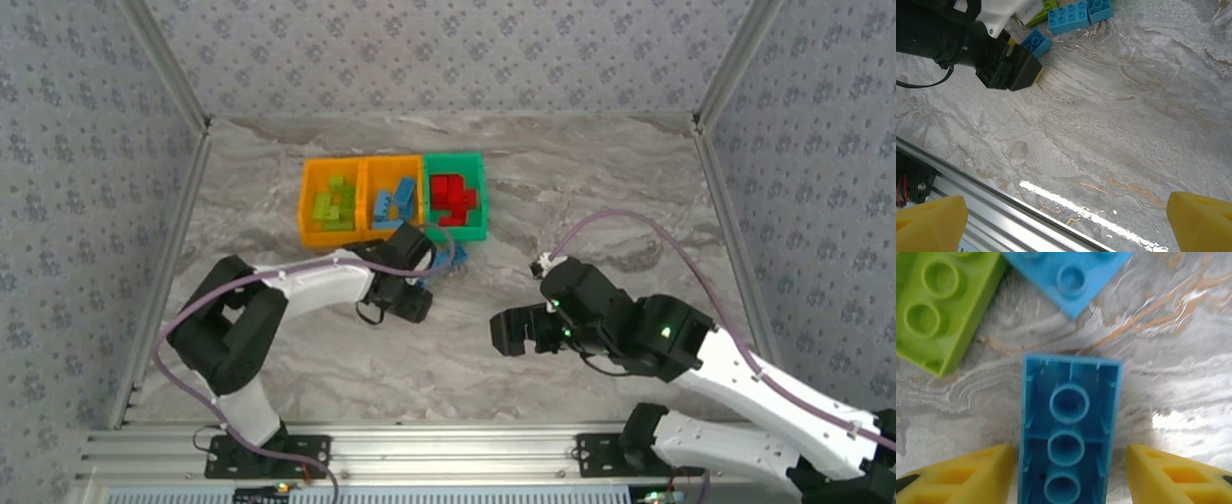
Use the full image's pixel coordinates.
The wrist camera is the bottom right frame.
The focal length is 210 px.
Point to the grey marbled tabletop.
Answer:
(1190, 357)

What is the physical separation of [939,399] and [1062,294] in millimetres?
71

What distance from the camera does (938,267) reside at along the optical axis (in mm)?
73

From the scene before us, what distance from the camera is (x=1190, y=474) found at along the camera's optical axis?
0.066 meters

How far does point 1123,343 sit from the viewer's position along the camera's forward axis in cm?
8.7

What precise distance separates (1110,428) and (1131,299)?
0.174 ft

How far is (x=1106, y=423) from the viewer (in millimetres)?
71

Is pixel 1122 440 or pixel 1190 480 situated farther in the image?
pixel 1122 440

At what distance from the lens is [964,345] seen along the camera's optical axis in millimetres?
80

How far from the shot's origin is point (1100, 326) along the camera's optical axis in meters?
0.086

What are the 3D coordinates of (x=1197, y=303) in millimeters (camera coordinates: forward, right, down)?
(84, 54, -31)

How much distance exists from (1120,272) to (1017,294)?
0.138 feet

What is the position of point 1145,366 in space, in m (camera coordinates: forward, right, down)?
(0.088, 0.034, -0.005)

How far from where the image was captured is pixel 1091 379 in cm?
8.3

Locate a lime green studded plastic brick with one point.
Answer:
(935, 307)

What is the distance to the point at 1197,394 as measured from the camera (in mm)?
90

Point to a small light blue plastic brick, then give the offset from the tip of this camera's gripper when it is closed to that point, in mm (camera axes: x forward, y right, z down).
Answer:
[1069,425], offset (-20, 0, -18)

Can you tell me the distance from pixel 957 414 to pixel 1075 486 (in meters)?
0.060
